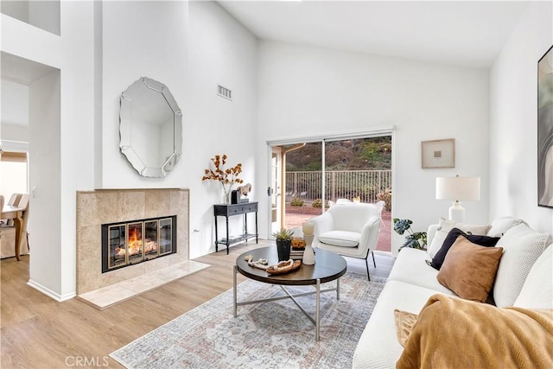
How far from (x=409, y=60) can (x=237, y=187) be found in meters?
3.34

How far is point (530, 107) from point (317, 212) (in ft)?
10.6

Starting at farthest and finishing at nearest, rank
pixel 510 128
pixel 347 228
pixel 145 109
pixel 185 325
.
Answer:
pixel 347 228 → pixel 145 109 → pixel 510 128 → pixel 185 325

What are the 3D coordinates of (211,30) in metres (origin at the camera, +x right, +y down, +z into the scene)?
(-1.06, -2.49, 4.30)

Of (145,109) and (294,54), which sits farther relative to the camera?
(294,54)

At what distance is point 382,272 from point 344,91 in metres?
2.84

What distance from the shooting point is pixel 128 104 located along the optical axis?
2.91 meters

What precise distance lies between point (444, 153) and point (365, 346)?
330 centimetres

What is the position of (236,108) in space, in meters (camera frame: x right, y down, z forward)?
(-0.73, -1.38, 4.82)

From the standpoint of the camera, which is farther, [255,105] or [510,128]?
[255,105]

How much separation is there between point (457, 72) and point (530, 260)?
3.02 meters

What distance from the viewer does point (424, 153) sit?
147 inches

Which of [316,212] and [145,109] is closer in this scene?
[145,109]

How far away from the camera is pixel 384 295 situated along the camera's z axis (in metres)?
1.70

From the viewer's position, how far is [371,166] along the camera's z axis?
14.0ft

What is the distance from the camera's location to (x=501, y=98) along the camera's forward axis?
9.22ft

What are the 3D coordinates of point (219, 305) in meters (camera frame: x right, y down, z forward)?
(-0.51, 1.10, 2.41)

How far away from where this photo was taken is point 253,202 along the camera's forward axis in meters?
4.75

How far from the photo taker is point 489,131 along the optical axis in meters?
3.34

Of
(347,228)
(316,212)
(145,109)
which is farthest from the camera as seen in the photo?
(316,212)

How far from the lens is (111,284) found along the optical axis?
289 centimetres

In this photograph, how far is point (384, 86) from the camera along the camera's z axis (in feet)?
13.2

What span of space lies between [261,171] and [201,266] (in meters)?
2.28
